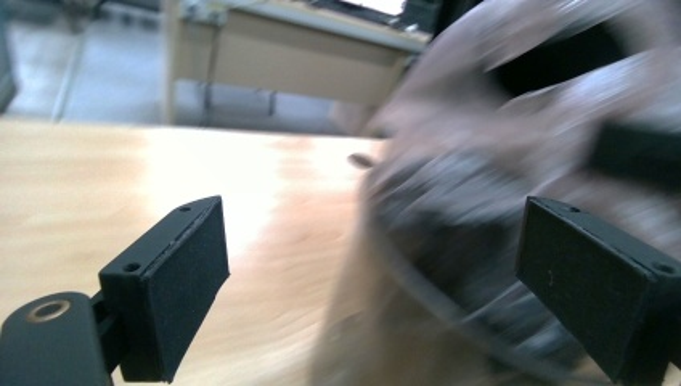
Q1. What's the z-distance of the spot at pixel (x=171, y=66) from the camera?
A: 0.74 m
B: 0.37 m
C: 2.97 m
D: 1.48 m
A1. D

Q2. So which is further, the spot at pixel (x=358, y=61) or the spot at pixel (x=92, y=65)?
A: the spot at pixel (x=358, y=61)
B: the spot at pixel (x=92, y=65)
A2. B

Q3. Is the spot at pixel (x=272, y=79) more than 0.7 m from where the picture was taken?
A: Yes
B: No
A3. A

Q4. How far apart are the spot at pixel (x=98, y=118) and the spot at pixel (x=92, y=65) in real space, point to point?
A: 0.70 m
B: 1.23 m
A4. A

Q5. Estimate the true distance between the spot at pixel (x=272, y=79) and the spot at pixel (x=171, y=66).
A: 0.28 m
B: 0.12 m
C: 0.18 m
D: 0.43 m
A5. D

